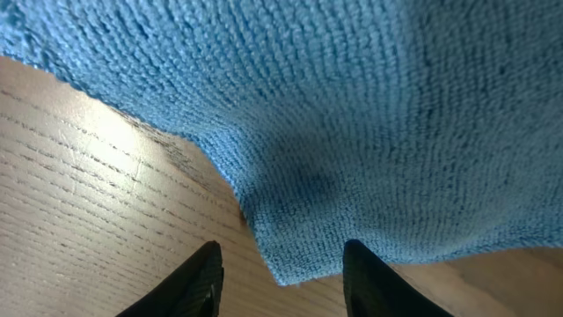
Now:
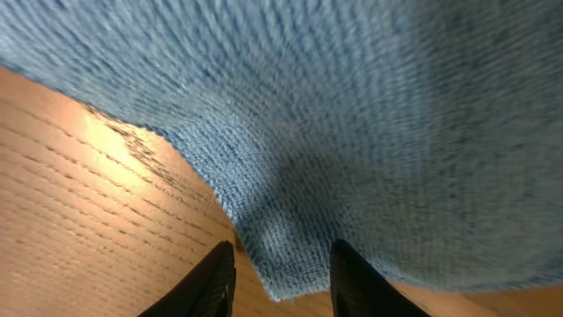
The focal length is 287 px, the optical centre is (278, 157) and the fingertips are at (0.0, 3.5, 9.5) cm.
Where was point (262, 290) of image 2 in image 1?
[270, 275]
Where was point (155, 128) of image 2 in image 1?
[188, 135]
